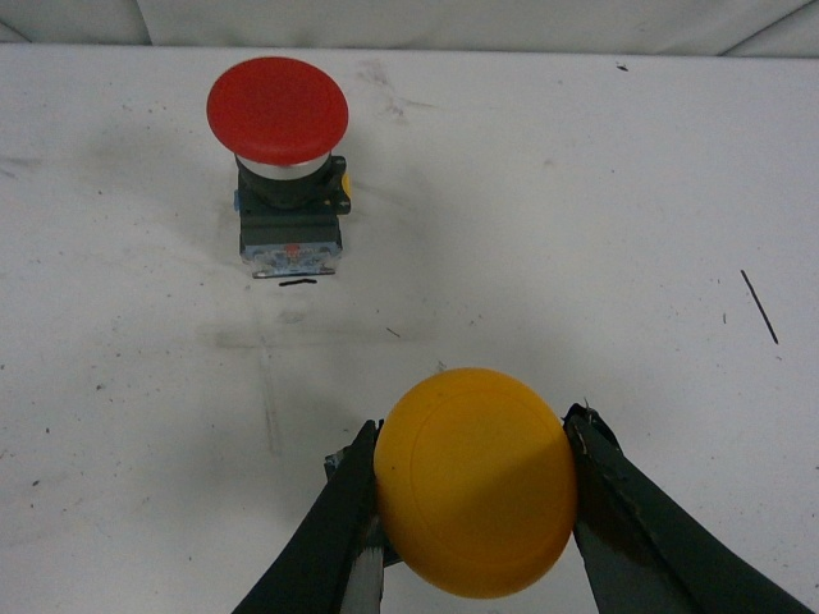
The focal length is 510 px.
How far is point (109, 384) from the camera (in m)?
0.17
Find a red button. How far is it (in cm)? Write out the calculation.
Pixel: (277, 111)
Edges: (207, 111), (347, 111)
Size in the image = 347 - 207 = 140 px
Real size: about 3.8 cm
Depth = focal length * real size / size in the image = 510 * 3.8 / 140 = 13.8 cm
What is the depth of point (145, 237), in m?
0.20
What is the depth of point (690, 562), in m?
0.06
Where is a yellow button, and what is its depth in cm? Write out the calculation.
Pixel: (476, 466)
Edges: (378, 491), (573, 475)
Size in the image = sqrt((573 - 378)^2 + (491 - 475)^2) = 196 px
Real size: about 3.3 cm
Depth = focal length * real size / size in the image = 510 * 3.3 / 196 = 8.6 cm
